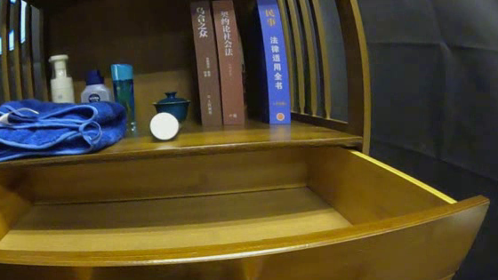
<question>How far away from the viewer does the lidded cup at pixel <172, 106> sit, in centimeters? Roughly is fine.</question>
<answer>53 cm</answer>
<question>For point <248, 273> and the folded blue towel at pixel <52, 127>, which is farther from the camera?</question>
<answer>The folded blue towel at pixel <52, 127></answer>
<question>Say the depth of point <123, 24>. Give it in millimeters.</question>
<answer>590 mm</answer>
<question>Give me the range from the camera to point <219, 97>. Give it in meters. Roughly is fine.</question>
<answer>0.51 m</answer>
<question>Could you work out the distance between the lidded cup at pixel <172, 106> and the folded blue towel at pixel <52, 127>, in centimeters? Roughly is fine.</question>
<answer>26 cm</answer>
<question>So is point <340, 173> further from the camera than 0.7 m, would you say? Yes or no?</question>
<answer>No</answer>
